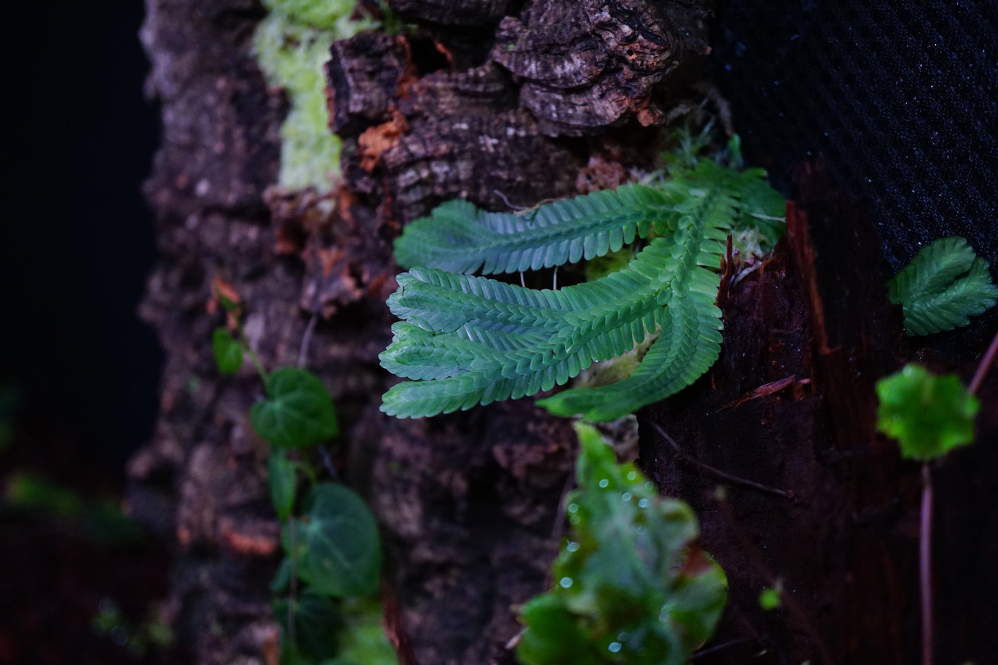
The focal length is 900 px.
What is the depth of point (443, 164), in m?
0.18
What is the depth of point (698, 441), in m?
0.14
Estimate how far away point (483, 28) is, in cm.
17.9
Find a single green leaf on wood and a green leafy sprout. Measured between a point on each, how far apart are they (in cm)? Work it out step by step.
Single green leaf on wood: pixel (336, 543), depth ≈ 19.3 cm
Green leafy sprout: pixel (581, 317), depth ≈ 13.9 cm
Gap across the image ≈ 6.7 cm
Depth gap = 19.3 − 13.9 = 5.4 cm
Total distance = √(gap across the image² + depth gap²) = √(6.7² + 5.4²) = 8.6 cm
